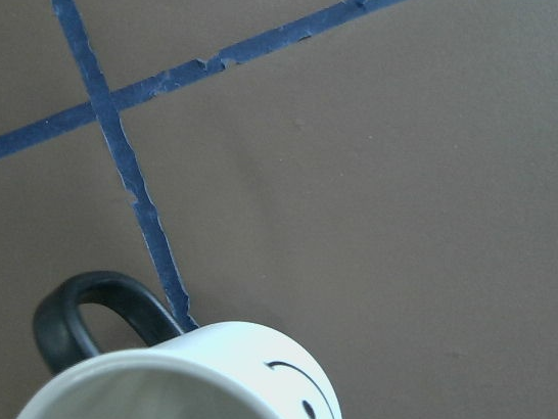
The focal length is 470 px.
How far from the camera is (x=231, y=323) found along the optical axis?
212mm

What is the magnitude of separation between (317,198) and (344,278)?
3.8cm

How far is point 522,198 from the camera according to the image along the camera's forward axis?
8.51 inches

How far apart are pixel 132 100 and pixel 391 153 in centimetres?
12.2

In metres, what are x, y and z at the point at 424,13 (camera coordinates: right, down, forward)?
(0.068, -0.092, 0.222)

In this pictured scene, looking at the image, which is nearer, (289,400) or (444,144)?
(289,400)

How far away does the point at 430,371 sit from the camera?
21.2cm

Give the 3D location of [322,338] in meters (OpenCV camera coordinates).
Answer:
(0.020, 0.059, 0.213)

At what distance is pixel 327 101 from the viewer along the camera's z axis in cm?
22.0

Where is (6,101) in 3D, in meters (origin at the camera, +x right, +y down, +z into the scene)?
(-0.126, -0.050, 0.222)

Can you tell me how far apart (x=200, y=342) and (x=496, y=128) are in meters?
0.162

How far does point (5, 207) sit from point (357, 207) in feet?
0.527

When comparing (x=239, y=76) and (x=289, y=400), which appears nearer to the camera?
(x=289, y=400)

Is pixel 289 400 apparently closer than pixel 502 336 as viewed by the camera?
Yes

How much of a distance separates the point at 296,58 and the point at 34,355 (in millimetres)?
180

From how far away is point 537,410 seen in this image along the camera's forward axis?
21.0 centimetres

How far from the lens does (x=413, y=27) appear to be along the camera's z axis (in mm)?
222

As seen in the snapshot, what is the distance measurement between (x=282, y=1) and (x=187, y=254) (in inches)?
4.95

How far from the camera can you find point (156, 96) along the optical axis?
22.1cm

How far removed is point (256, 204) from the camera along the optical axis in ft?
0.713

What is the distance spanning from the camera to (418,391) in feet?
0.693
